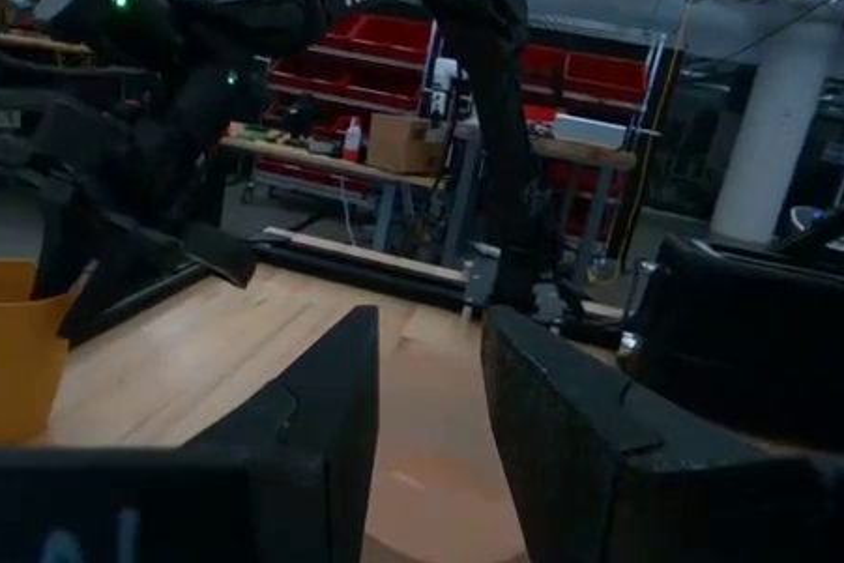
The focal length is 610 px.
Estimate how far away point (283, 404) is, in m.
0.068
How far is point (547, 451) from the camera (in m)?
0.075
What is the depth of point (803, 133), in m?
4.942
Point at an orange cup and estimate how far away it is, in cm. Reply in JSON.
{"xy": [2, 350], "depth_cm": 35.8}
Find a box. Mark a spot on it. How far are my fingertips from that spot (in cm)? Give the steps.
Where the fingertips would meet: at (440, 338), depth ≈ 11.0 cm
Box: at (403, 152), depth ≈ 290.6 cm
Ahead = object depth - fingertip depth = 290.6 - 11.0 = 279.6 cm
Right of the fingertips ≈ 8.0 cm
Down from the fingertips ≈ -40.2 cm
Total distance = √(ahead² + right² + down²) = √(279.6² + 8.0² + (-40.2)²) = 282.6 cm
